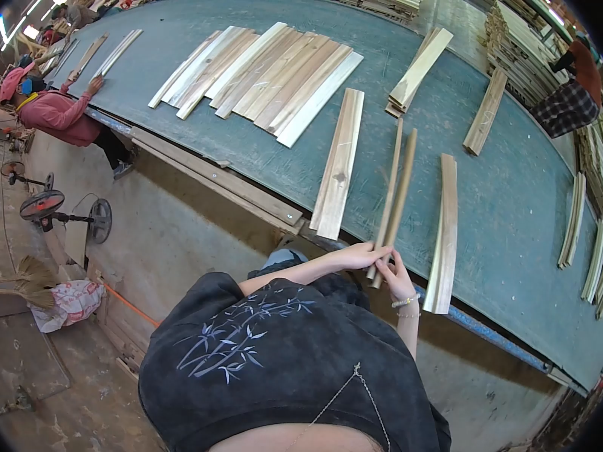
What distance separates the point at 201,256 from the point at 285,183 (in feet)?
3.447

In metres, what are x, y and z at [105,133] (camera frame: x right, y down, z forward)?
(-1.362, -0.666, 1.090)

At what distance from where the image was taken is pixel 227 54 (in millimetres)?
621

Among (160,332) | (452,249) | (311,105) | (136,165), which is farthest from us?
(136,165)

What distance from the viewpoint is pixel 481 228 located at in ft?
1.753

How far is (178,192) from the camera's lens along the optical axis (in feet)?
4.743

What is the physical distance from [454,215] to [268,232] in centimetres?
102.7

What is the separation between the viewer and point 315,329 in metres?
0.198

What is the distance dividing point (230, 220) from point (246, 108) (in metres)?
0.875

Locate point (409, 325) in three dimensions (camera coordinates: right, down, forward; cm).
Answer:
(20.2, 18.3, 36.7)

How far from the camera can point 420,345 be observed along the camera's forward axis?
1.243m

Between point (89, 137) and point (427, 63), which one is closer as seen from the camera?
point (427, 63)

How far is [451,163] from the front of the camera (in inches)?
20.21

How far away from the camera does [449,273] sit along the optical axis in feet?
1.523

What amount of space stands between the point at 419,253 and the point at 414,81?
0.470 m

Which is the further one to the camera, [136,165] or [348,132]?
[136,165]

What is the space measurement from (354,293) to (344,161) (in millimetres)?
293

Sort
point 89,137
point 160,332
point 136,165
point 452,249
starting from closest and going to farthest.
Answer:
point 160,332, point 452,249, point 89,137, point 136,165

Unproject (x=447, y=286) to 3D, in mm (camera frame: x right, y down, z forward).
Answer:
(349, 141, 457)

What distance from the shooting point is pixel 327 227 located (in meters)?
0.486

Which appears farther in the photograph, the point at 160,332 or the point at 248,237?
the point at 248,237

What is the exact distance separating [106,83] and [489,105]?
167.2cm

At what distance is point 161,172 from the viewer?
1445 millimetres
